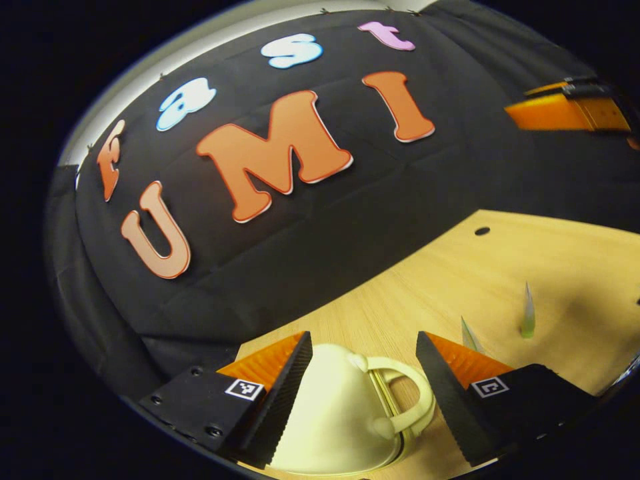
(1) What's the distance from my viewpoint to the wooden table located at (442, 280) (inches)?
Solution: 20.8
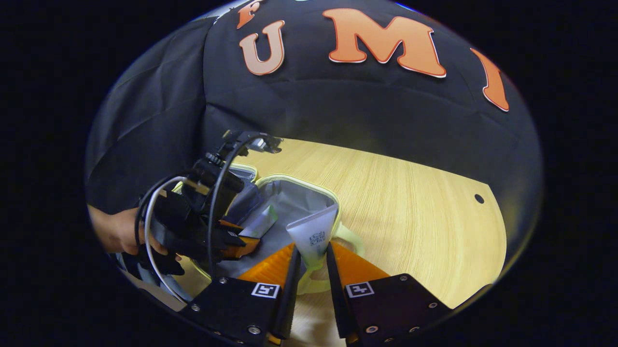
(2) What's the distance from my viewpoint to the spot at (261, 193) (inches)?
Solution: 13.4
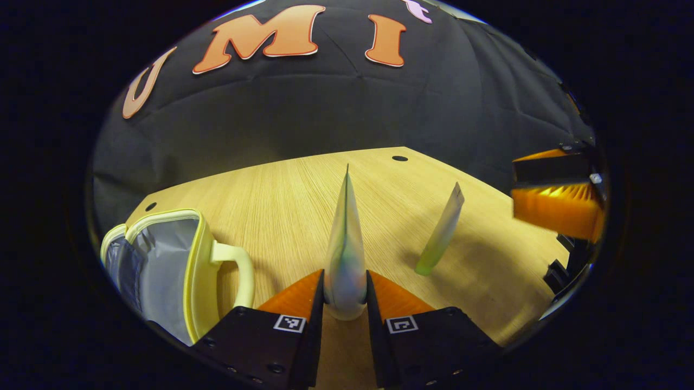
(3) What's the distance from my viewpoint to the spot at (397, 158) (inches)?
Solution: 21.7
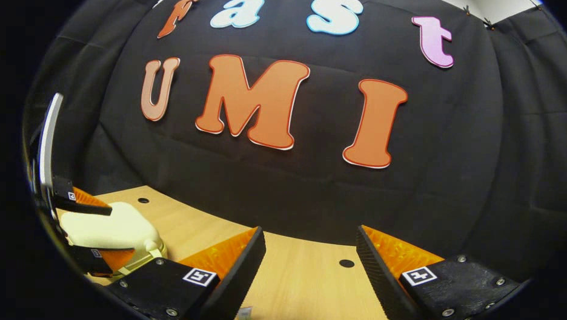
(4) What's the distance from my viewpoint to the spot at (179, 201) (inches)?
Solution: 30.1
